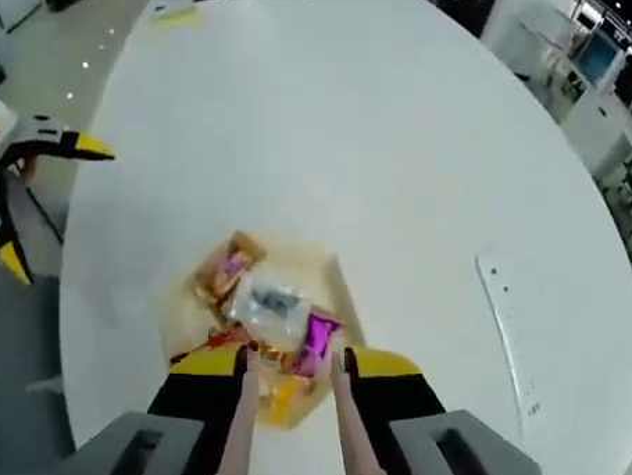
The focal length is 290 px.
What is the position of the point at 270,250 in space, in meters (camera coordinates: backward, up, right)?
(-0.333, -0.015, -0.052)

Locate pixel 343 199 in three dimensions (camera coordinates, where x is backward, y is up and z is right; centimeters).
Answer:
(-40.0, 5.2, 3.8)

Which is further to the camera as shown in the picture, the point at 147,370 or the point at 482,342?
the point at 482,342

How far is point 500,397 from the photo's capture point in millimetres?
300

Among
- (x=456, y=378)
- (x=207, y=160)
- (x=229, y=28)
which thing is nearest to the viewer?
(x=456, y=378)

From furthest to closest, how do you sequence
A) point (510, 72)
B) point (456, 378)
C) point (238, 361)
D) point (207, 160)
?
point (510, 72), point (207, 160), point (456, 378), point (238, 361)

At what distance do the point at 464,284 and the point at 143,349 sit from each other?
0.415m

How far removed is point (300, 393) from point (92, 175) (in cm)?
43.6

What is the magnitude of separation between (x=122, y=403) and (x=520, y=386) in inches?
20.25

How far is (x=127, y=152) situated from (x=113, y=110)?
0.140 metres

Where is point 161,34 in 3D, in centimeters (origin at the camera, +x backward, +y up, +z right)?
(-56.9, 54.4, -40.8)

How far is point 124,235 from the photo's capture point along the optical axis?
1.089 feet

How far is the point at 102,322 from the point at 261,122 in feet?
1.243

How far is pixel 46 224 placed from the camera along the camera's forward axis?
11.51 inches

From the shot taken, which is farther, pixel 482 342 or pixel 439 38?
pixel 439 38

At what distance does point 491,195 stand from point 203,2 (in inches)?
39.18

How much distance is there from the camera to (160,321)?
0.296 m

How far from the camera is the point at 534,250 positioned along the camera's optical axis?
0.410 meters

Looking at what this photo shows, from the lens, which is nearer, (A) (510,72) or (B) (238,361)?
(B) (238,361)

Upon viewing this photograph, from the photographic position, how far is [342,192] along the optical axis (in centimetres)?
40.5

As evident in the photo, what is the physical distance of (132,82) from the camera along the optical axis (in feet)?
1.531

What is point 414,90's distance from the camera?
1.797ft

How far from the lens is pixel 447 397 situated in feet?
0.978
